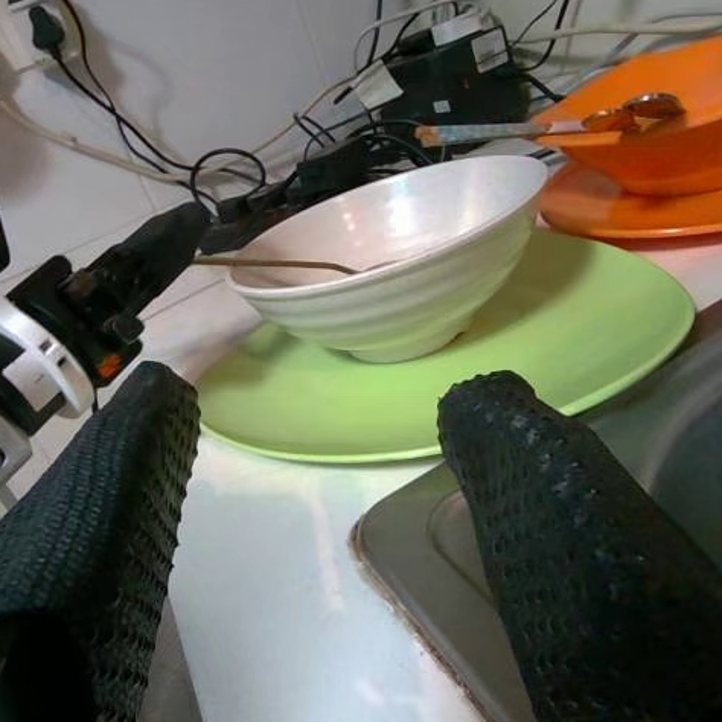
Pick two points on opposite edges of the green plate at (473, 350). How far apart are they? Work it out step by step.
Real size ≈ 20.9 cm
Opposite edges: (222, 437), (676, 281)
Apparent size = √((676 - 222)² + (437 - 281)²) = 480 px
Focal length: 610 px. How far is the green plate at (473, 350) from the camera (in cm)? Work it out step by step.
Depth = focal length · real size / apparent size = 610 · 20.9 / 480 = 26.6 cm
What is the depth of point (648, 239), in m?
0.32
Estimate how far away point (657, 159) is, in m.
0.32
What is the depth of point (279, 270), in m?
0.35
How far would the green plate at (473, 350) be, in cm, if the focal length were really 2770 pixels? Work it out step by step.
Depth = focal length · real size / apparent size = 2770 · 20.9 / 480 = 120.6 cm
